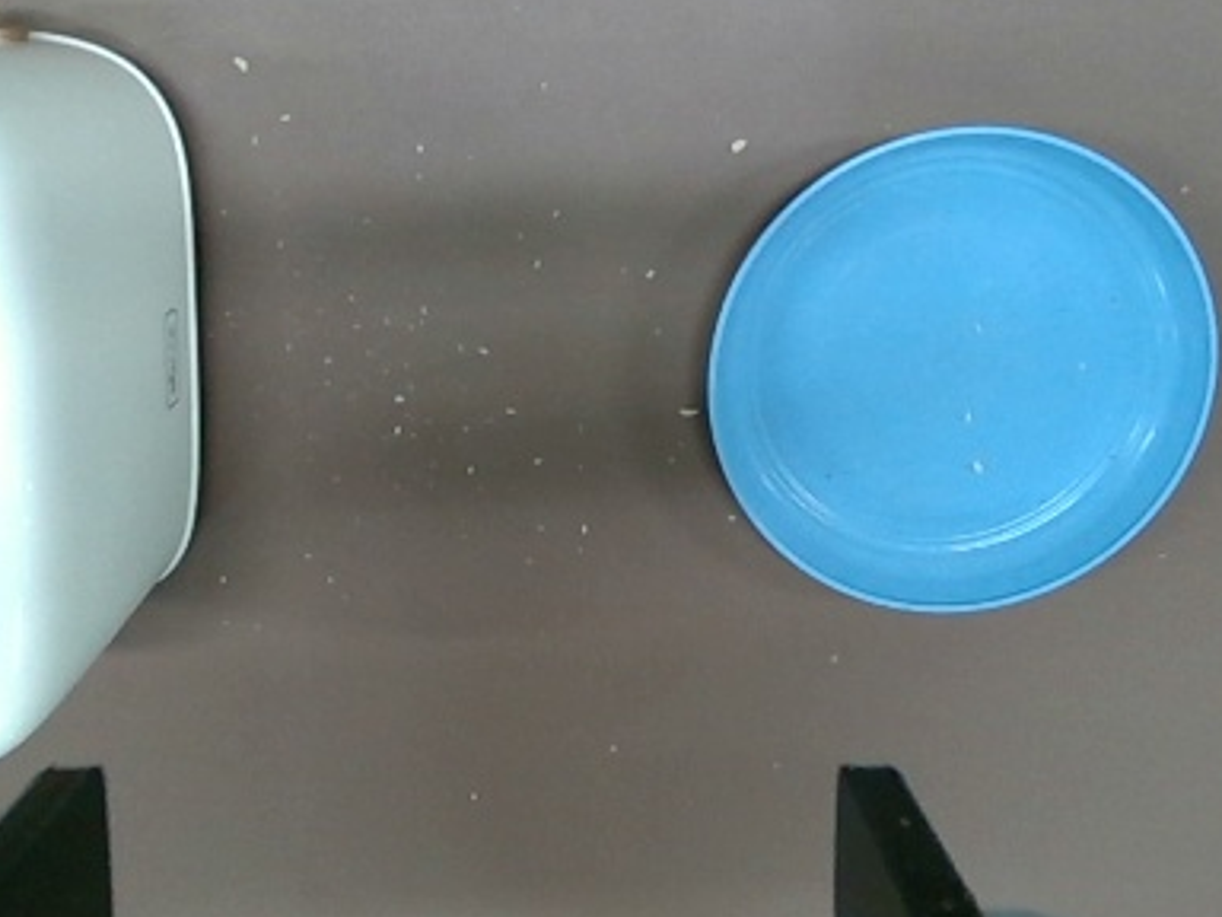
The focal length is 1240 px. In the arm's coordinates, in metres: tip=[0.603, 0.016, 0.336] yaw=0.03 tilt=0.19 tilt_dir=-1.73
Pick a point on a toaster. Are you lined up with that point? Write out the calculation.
Toaster: at (36, 345)
Spot straight below the gripper: (558, 243)
Error right in the image ~ -0.147 m
Error up in the image ~ 0.003 m
Image right, in the arm's axes = (cos(yaw), sin(yaw)) = (cos(0.03), sin(0.03)) = (1.000, 0.030)
Image up, in the arm's axes = (-sin(yaw), cos(yaw)) = (-0.030, 1.000)
Move = error right * image right + error up * image up = -0.147 * (1.000, 0.030) + 0.003 * (-0.030, 1.000) = (-0.147, -0.001) m
Goal = tip + move = (0.603, 0.016) + (-0.147, -0.001) = (0.456, 0.015) m
Length of the move = sqrt((-0.147)**2 + (-0.001)**2) = 0.147 m
Lined up (within 0.02 m)? 0.147 >= 0.02, so no
